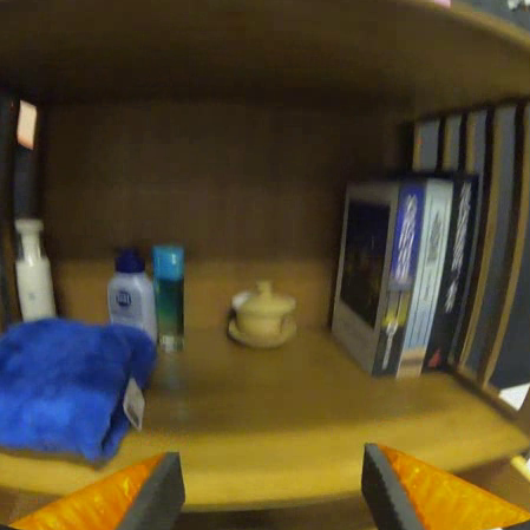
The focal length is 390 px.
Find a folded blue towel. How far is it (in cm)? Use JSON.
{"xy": [48, 386], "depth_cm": 26.5}
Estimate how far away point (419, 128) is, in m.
0.489
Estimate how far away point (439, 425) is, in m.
0.334
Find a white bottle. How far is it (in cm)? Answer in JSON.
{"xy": [34, 270], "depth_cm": 39.3}
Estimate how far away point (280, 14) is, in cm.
20.6
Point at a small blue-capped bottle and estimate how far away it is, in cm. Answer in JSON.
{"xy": [130, 294], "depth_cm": 44.7}
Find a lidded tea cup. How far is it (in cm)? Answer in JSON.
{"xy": [263, 314], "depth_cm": 47.7}
